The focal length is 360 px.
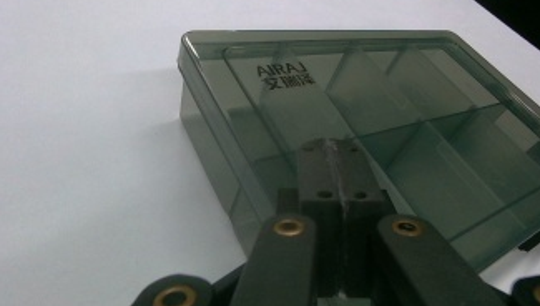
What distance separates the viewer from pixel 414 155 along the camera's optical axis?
17.2 centimetres

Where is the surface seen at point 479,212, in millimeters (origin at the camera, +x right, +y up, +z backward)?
(89, -25, -148)

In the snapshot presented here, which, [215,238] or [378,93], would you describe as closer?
[215,238]

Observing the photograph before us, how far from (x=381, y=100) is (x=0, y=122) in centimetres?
17.0

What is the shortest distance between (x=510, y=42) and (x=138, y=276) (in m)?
0.471

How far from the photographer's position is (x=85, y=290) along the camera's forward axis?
122 millimetres

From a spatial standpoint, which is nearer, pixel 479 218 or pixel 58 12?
pixel 479 218

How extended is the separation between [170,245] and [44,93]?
0.310 feet

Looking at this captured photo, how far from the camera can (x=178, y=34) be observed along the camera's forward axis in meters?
0.228

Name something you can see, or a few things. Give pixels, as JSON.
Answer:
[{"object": "box", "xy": [422, 107]}]

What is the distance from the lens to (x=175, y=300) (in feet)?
0.186

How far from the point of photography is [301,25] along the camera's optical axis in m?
0.283

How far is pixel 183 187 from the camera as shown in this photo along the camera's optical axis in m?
0.158

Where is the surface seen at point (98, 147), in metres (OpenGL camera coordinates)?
(-0.073, 0.002, -0.159)

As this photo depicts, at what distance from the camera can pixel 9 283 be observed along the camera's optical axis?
0.387 ft

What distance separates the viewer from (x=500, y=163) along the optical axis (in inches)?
7.17

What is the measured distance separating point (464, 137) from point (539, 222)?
64 mm

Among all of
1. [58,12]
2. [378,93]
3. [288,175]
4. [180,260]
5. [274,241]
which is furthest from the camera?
[58,12]
